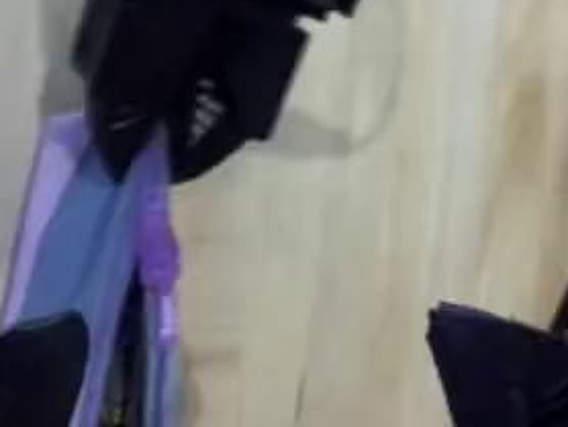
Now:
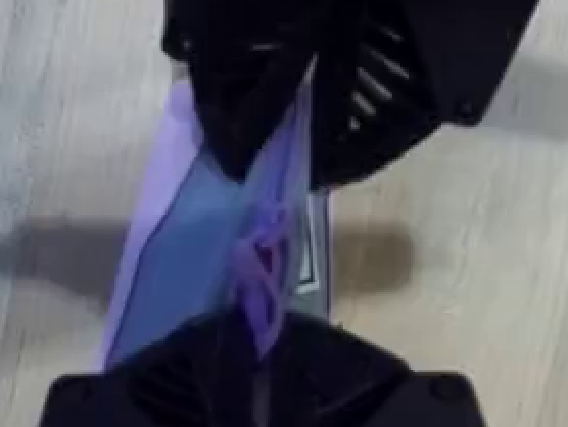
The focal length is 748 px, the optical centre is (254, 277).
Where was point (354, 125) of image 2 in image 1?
[192, 143]
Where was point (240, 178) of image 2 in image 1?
[117, 182]
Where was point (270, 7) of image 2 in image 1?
[155, 75]
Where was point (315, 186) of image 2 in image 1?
[173, 181]
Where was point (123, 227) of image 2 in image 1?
[10, 231]
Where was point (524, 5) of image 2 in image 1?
[290, 76]
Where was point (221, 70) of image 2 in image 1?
[121, 112]
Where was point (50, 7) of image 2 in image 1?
out of view
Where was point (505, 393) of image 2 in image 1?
[284, 333]
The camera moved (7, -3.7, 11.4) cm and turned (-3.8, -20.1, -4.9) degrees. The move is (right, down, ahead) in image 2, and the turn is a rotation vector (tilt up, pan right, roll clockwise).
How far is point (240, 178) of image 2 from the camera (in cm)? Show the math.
Match in image 1: (117, 182)
Lens distortion: small
Without the rotation = (117, 182) rotated by (3.8, 20.1, 4.9) degrees = (393, 131)
Disparity in x = 393 - 240 = 153 px
Pixels from centre = 393 - 254 = 139 px
Depth = (focal length * move right - pixels from centre * move ahead) / disparity = (748 * 7 - 139 * 11.4) / 153 = (5236 - 1584.6) / 153 = 3651.4 / 153 = 23.9 cm
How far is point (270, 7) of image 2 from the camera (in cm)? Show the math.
Match in image 1: (155, 75)
Lens distortion: small
Without the rotation = (155, 75) rotated by (3.8, 20.1, 4.9) degrees = (442, 19)
Disparity in x = 442 - 270 = 172 px
Pixels from centre = 442 - 254 = 188 px
Depth = (focal length * move right - pixels from centre * move ahead) / disparity = (748 * 7 - 188 * 11.4) / 172 = (5236 - 2143.2) / 172 = 3092.8 / 172 = 18.0 cm
